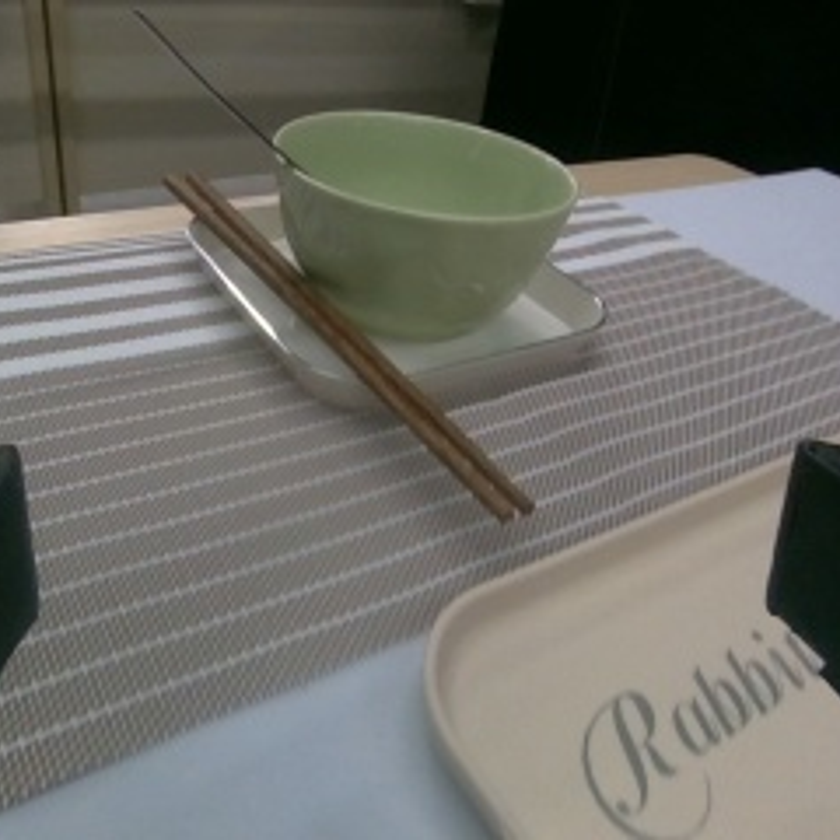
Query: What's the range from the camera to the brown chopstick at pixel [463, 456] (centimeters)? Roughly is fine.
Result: 23cm
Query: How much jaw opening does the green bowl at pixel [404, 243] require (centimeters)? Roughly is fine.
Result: 10cm
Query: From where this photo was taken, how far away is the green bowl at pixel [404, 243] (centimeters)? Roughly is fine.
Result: 26cm
